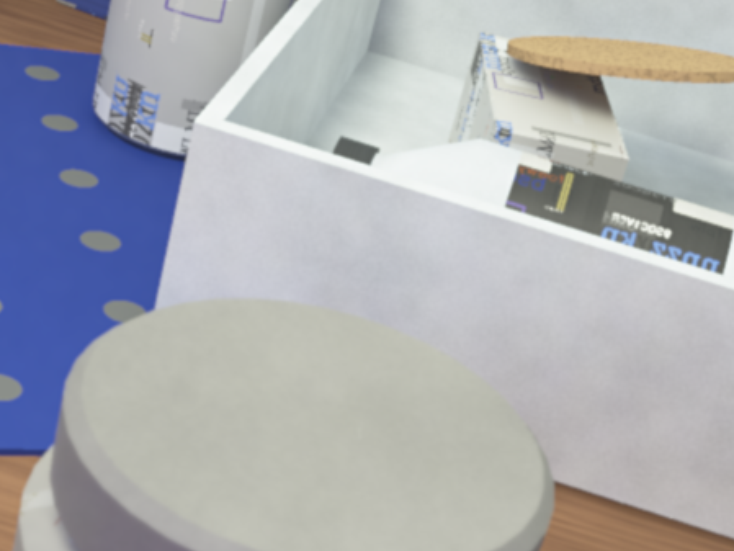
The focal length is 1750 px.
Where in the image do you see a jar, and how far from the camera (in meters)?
(273, 525), 0.203 meters

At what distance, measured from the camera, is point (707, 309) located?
477mm

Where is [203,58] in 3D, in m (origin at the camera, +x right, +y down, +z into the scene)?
(-0.058, -0.076, 0.615)

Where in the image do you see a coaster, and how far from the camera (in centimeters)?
[631, 59], 63.3 centimeters

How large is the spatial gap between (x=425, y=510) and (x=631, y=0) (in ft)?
1.84

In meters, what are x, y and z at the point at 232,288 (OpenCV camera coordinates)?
(-0.039, 0.004, 0.504)

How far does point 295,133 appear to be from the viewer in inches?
25.08

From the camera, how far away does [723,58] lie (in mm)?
664

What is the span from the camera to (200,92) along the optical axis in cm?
62.2

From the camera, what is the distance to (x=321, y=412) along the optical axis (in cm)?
22.7

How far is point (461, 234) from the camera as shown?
483 millimetres

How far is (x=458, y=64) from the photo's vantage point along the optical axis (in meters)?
0.77

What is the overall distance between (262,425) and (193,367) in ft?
0.05

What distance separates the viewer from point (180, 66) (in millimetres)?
617

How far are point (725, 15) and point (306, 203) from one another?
31.5 cm
